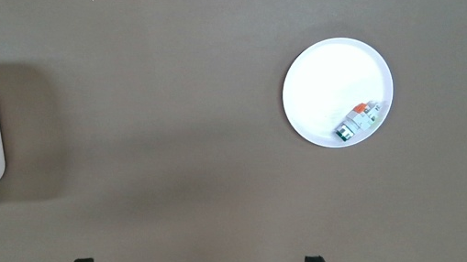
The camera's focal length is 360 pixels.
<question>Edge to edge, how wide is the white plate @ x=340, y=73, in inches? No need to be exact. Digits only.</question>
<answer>7</answer>
